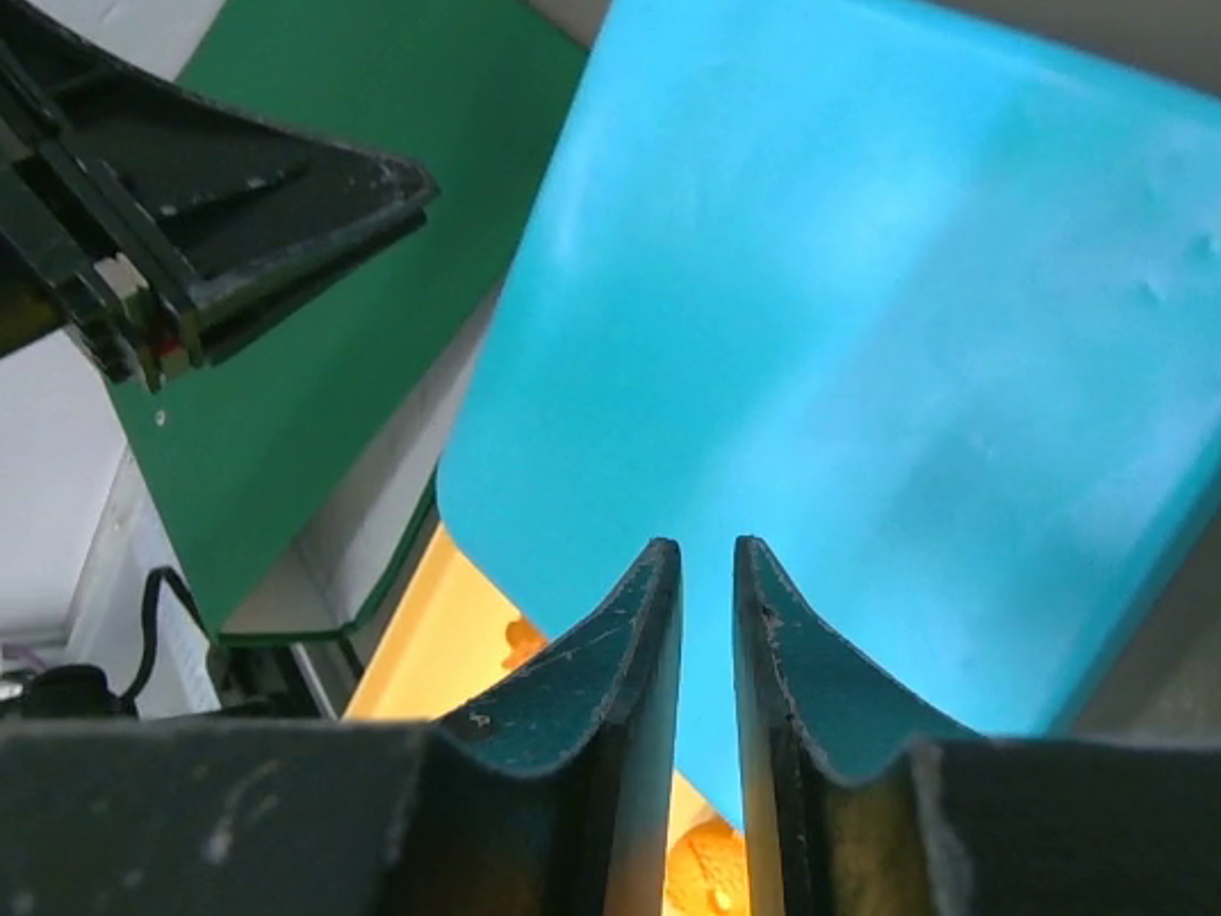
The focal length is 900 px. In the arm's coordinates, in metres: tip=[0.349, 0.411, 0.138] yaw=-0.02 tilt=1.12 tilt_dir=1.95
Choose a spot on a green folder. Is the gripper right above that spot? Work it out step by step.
Green folder: at (361, 30)
Going straight down, the gripper lands at: (862, 551)
Gap right in the picture ≈ -0.291 m
Gap up in the picture ≈ 0.242 m
Picture right, in the arm's axes = (cos(yaw), sin(yaw)) = (cos(-0.02), sin(-0.02)) = (1.000, -0.020)
Picture up, in the arm's axes = (-sin(yaw), cos(yaw)) = (0.020, 1.000)
Move = gap right × picture right + gap up × picture up = -0.291 × (1.000, -0.020) + 0.242 × (0.020, 1.000) = (-0.286, 0.248) m
Goal = tip + move = (0.349, 0.411) + (-0.286, 0.248) = (0.063, 0.659) m
Distance to move = √((-0.286)² + 0.248²) = 0.379 m
Lined up (within 0.02 m)? 0.379 ≥ 0.02, so no
